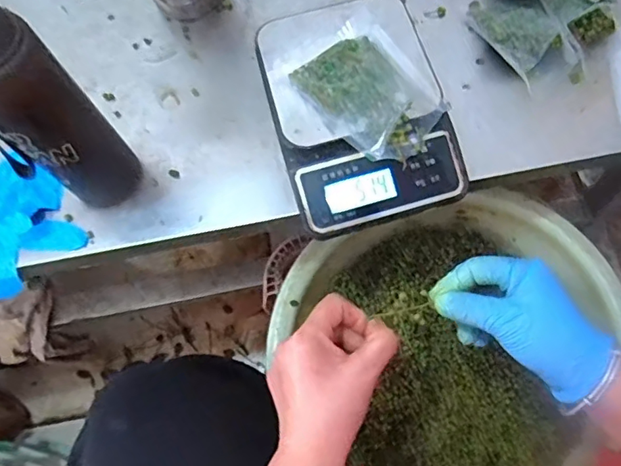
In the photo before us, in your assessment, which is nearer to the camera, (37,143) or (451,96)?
(37,143)

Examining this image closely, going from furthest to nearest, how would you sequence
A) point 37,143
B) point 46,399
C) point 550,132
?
point 46,399 > point 550,132 > point 37,143

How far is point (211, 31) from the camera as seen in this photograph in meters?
0.574

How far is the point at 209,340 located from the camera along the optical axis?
2.976ft

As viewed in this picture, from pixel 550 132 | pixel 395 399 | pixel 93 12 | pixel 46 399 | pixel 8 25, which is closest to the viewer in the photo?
pixel 8 25

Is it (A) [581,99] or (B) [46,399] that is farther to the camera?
(B) [46,399]

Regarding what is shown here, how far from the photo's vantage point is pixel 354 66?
1.431 ft

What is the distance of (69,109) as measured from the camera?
418 millimetres

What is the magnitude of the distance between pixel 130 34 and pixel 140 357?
1.762ft

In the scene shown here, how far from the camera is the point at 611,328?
1.747 feet

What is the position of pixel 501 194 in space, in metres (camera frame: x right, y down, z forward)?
(0.220, -0.044, 0.585)

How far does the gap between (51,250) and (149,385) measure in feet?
0.521

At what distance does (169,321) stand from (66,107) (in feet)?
1.836

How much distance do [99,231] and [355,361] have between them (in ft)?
0.905

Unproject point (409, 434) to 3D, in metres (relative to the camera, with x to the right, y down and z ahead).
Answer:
(0.102, 0.206, 0.533)

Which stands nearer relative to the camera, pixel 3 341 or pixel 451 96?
pixel 451 96

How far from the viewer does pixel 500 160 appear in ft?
1.609

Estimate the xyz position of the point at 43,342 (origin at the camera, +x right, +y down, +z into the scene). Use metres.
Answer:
(-0.333, 0.139, 0.718)

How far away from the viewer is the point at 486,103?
0.500 metres

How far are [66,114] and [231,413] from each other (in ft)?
0.900

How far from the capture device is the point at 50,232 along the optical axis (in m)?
0.502

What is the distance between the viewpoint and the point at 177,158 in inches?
20.57

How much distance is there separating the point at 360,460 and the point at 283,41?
424 millimetres
